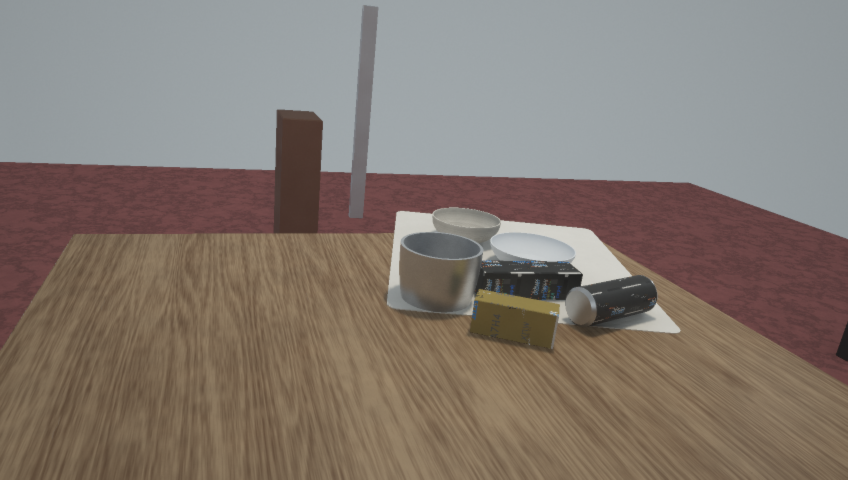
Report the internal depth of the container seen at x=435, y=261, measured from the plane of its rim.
75 millimetres

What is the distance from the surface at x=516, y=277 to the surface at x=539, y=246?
205 millimetres

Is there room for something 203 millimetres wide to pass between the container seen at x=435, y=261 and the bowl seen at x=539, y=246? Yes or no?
no

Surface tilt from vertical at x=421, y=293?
8 degrees

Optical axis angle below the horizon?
18 degrees

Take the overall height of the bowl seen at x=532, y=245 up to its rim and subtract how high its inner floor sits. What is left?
30 millimetres

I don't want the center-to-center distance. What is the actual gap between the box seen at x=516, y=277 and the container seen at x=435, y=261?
7 millimetres

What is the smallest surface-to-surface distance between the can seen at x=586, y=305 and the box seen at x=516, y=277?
33 millimetres

